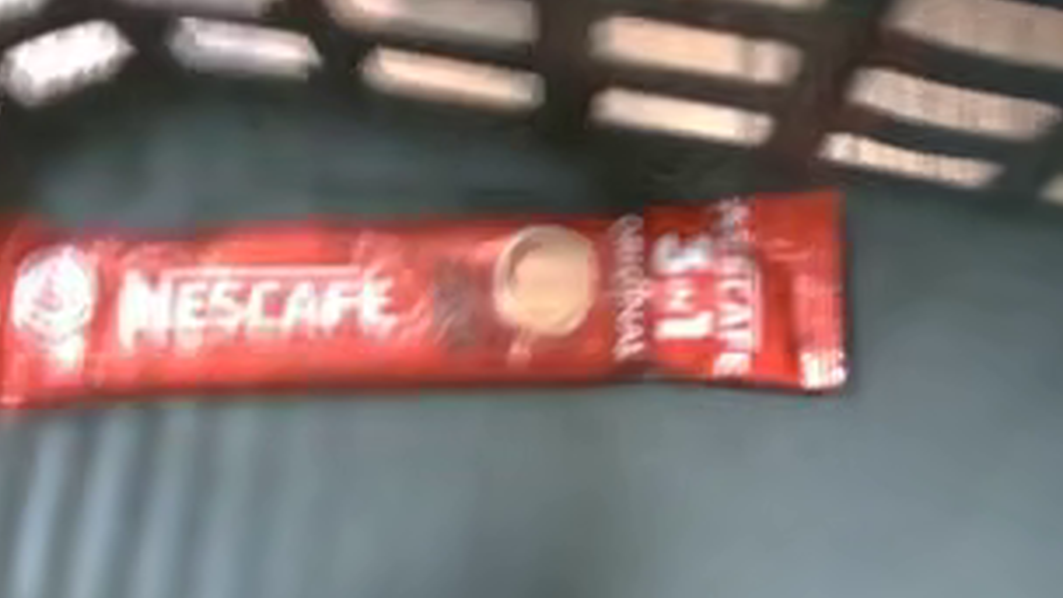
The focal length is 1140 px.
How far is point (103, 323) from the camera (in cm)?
19.1
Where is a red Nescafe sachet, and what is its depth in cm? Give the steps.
Location: (403, 305)
Edges: (389, 223), (393, 388)
Apparent size = √((393 − 389)² + (388 − 223)²) = 165 px
Actual size ≈ 2.8 cm
Depth = focal length × actual size / apparent size = 1140 × 2.8 / 165 = 19.3 cm
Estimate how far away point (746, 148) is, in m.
0.189
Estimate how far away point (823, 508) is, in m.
0.205
